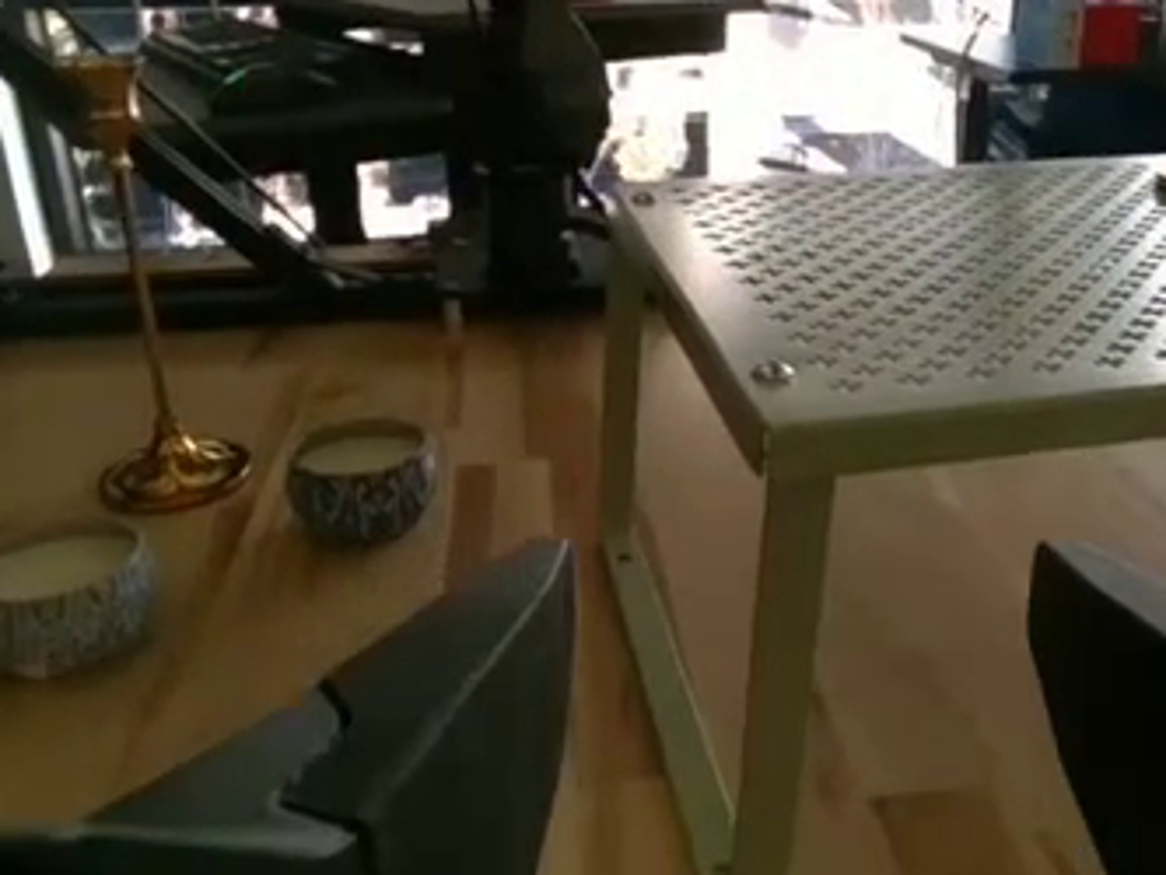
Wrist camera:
If the camera had to dodge the tall shiny gold candlestick holder @ (183, 470), which way should it dodge, left or right?
Answer: Right
Would someone who claims the low round cup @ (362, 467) lies right of the image centre be mistaken?
Answer: Yes
